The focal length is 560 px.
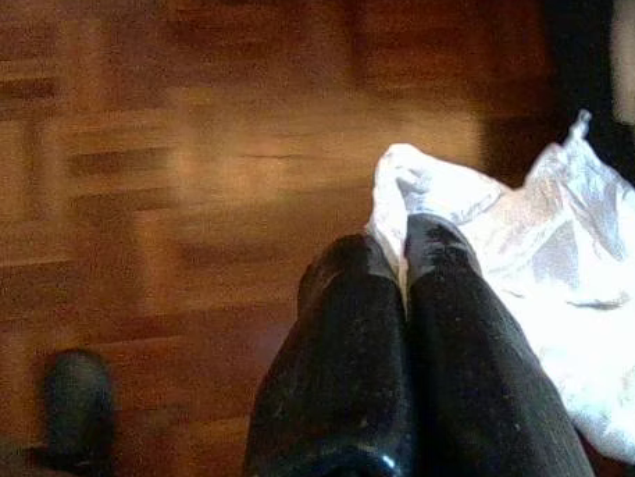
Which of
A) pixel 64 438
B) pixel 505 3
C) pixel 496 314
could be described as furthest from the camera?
pixel 505 3

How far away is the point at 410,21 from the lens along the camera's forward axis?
2.624ft

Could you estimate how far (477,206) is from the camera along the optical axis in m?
0.11

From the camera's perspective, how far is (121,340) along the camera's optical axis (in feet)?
2.25

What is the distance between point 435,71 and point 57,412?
24.94 inches

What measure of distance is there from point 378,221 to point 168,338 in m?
0.63

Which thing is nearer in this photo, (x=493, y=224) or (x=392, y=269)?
(x=392, y=269)

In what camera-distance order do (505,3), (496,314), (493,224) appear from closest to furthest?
(496,314)
(493,224)
(505,3)

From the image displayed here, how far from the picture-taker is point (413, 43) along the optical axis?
795mm

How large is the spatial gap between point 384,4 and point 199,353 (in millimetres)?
543

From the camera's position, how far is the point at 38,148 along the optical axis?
0.70 meters

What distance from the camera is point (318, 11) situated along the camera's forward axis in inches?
31.45

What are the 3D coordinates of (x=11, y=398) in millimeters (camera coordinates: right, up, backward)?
(-348, -182, -686)

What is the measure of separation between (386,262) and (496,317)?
0.73 inches

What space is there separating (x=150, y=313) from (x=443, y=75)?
505mm

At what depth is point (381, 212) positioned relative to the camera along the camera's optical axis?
95mm

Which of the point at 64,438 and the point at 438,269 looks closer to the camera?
the point at 438,269

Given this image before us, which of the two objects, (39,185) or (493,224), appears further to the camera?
(39,185)

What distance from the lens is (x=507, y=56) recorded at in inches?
31.24

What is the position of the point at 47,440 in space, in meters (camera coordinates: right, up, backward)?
(-0.293, -0.220, -0.654)

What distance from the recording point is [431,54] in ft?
2.60

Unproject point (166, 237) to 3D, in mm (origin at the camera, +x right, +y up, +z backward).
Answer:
(-178, 2, -686)
